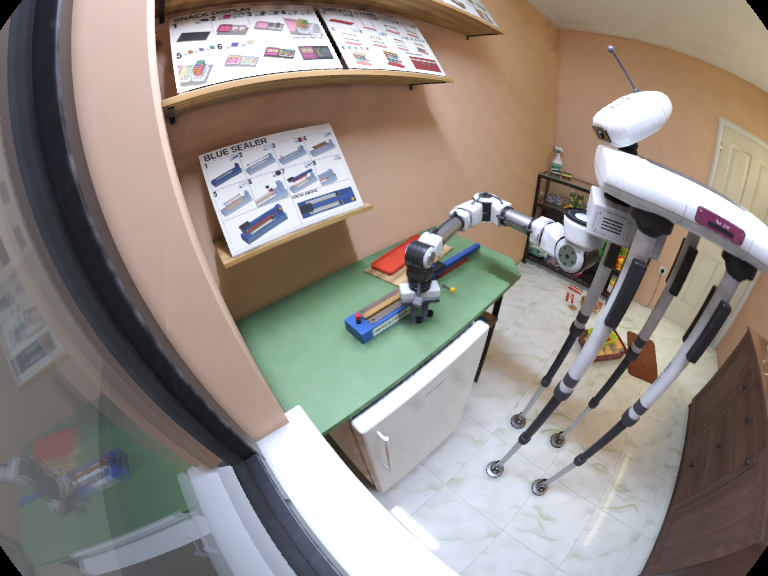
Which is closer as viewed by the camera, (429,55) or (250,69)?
(250,69)

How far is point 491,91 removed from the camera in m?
1.271

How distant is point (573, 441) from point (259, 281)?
1829mm

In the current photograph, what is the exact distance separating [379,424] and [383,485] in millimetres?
637

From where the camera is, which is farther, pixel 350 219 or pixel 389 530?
pixel 350 219

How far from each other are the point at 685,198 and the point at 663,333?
8.677ft

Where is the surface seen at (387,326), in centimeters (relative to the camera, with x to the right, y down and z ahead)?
(1.1, 11.7, 84.5)

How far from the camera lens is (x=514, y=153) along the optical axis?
1.721 metres

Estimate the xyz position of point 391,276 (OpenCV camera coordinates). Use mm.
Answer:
(29, -44, 1071)

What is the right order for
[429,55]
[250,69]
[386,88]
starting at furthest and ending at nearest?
[386,88], [429,55], [250,69]

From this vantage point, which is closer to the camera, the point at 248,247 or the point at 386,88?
the point at 248,247

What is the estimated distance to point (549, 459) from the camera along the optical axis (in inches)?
45.20

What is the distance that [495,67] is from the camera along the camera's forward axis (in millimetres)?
1198

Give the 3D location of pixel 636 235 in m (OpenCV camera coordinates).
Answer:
(0.509, -0.106, 0.392)

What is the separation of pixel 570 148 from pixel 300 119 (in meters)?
2.589

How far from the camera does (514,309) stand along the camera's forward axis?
2.160 meters

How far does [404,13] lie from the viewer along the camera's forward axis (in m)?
0.707

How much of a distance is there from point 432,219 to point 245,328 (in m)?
1.040

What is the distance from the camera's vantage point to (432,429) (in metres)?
1.024

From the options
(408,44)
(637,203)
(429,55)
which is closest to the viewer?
(637,203)

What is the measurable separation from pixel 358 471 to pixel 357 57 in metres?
1.730

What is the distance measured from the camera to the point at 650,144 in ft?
4.549

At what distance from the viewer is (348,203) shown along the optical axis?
2.654ft
